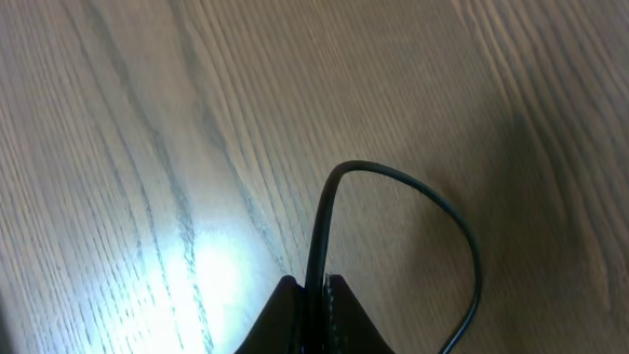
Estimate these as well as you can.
From this vantage point, how far off is point 21,107?
1) 15.3 centimeters
2) 9.1 centimeters
3) 43.3 centimeters
4) 25.8 centimeters
4) 25.8 centimeters
From this vantage point, how far off is point 590,13?
1) 80.9 centimeters
2) 24.4 centimeters
3) 13.4 centimeters
4) 44.5 centimeters
2) 24.4 centimeters
From this vantage point, how far off is point 241,92?
1) 13.0 centimeters
2) 25.0 centimeters
2) 25.0 centimeters
From this vantage point, how far off is point 509,182?
1) 15.3 centimeters
2) 36.0 centimeters
3) 23.5 centimeters
4) 55.2 centimeters
3) 23.5 centimeters
